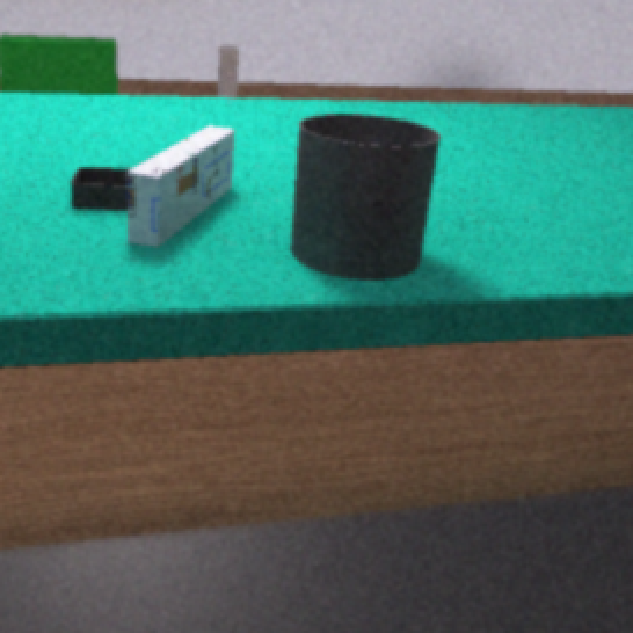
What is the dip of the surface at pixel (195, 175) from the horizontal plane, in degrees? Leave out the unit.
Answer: 90
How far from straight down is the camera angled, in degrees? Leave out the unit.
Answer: 64
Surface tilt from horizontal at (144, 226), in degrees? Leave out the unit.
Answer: 90
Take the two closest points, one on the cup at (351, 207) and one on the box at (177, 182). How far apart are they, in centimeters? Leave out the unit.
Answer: 7
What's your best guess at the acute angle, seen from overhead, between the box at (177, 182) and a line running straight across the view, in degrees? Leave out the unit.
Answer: 77
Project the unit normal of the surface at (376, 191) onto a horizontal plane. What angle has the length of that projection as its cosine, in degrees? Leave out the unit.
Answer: 1
